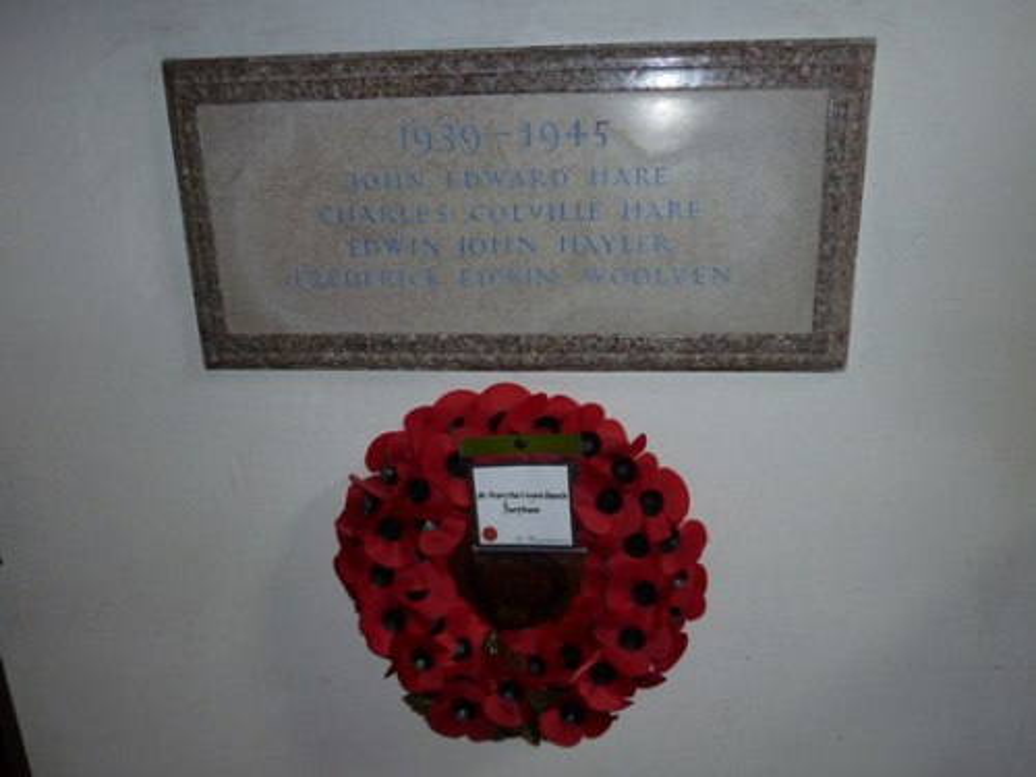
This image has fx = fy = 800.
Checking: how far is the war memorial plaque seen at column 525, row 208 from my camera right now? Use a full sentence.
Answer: Measured from the camera, the war memorial plaque seen at column 525, row 208 is 94.4 centimeters away.
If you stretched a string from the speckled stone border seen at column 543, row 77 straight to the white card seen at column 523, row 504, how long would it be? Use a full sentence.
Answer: In the real scene, the speckled stone border seen at column 543, row 77 and the white card seen at column 523, row 504 are separated by 47.6 centimeters, point to point.
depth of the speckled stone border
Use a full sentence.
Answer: The speckled stone border appears at a camera distance of 90.3 centimeters.
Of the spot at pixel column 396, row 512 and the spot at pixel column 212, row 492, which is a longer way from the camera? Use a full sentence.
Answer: Given the spot at pixel column 396, row 512 and the spot at pixel column 212, row 492, the farther one from the lens is the spot at pixel column 212, row 492.
